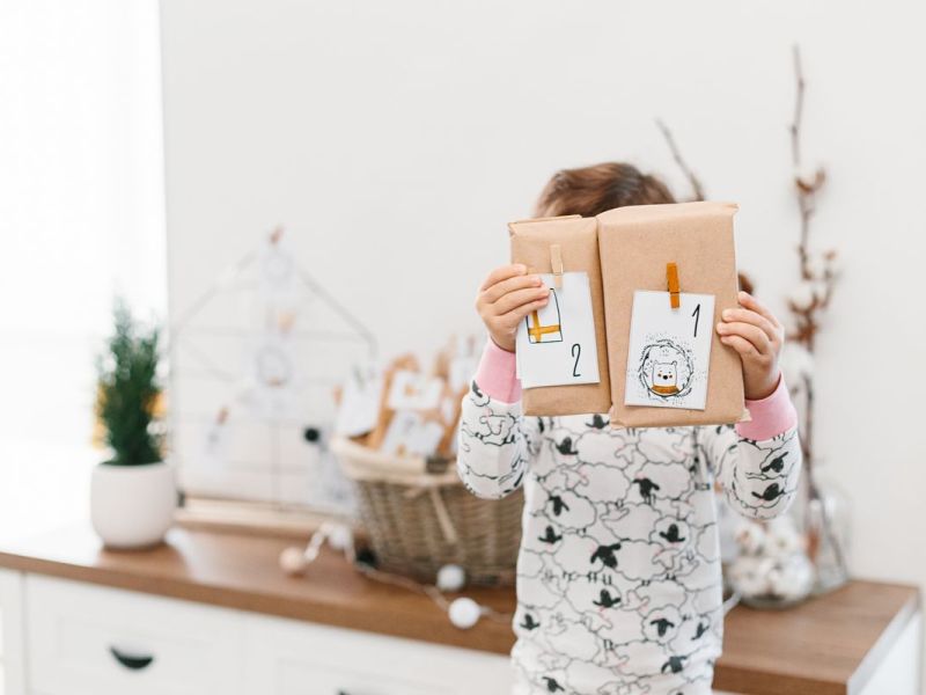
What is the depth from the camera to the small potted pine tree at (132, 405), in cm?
173.4
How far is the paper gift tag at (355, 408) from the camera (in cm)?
157.3
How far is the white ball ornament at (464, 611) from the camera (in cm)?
136.1
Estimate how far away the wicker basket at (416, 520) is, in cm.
149.2
